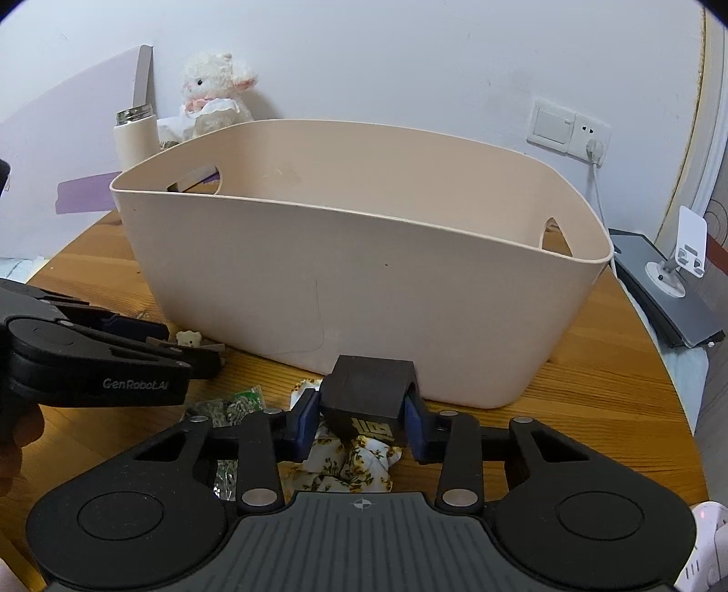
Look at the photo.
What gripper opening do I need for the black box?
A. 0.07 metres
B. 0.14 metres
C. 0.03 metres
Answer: C.
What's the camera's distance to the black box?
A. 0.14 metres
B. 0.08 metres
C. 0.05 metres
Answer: A.
